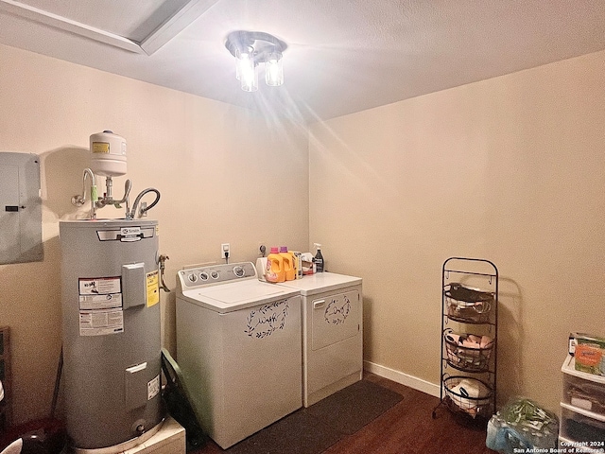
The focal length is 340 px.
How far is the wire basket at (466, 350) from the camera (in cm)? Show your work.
Edges: (444, 350), (494, 350)
True span ≈ 31.5 cm
Span in pixels = 494 - 444 = 50 px
Depth = focal length × true span / span in pixels = 340 × 31.5 / 50 = 214.2 cm
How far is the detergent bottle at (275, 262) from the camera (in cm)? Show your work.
Edges: (275, 247), (274, 282)
True span ≈ 27.8 cm
Span in pixels = √((275 - 274)² + (282 - 247)²) = 35 px
Depth = focal length × true span / span in pixels = 340 × 27.8 / 35 = 270.1 cm
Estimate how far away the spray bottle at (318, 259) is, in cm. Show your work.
Edges: (315, 243), (320, 272)
True span ≈ 27.1 cm
Span in pixels = √((320 - 315)² + (272 - 243)²) = 29 px
Depth = focal length × true span / span in pixels = 340 × 27.1 / 29 = 317.7 cm
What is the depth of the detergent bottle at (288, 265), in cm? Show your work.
Edges: (284, 246), (292, 280)
True span ≈ 27.8 cm
Span in pixels = √((292 - 284)² + (280 - 246)²) = 35 px
Depth = focal length × true span / span in pixels = 340 × 27.8 / 35 = 270.1 cm
